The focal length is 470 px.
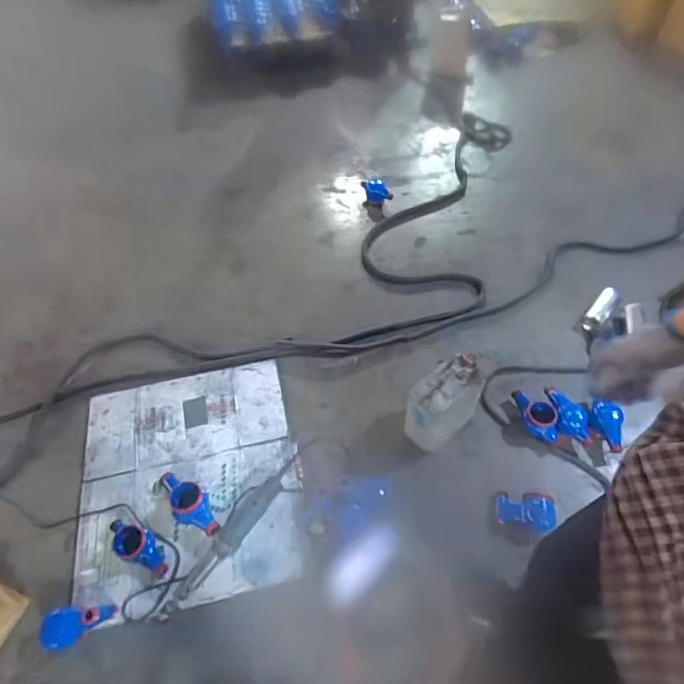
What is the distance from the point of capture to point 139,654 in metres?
1.020

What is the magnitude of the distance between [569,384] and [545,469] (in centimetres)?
25.4

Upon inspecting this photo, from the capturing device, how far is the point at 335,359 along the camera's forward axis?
1466mm

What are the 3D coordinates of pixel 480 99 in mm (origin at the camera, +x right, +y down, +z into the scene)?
(592, -1034, 2052)

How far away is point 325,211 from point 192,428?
938mm

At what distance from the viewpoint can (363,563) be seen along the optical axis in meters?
1.136

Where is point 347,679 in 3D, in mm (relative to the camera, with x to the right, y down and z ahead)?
(13, 758, 1033)

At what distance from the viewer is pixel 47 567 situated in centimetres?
111.8

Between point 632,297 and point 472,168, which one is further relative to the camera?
point 472,168

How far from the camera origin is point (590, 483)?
1.199 m

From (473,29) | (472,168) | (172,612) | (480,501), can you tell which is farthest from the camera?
(473,29)

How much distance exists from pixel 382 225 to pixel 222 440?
36.38 inches

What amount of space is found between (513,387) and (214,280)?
3.385 ft

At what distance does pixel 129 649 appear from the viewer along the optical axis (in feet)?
3.350

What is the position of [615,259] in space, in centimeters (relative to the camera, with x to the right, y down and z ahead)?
(92.7, -27.9, 160.5)

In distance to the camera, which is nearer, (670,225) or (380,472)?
(380,472)

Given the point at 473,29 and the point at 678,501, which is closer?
the point at 678,501

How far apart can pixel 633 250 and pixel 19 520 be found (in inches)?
78.66

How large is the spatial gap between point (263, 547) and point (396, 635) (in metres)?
0.373

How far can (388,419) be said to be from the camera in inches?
52.72

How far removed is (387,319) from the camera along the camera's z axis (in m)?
1.573

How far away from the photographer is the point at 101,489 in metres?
1.238

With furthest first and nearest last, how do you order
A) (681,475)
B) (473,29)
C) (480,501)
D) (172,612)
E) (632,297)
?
(473,29), (632,297), (480,501), (172,612), (681,475)
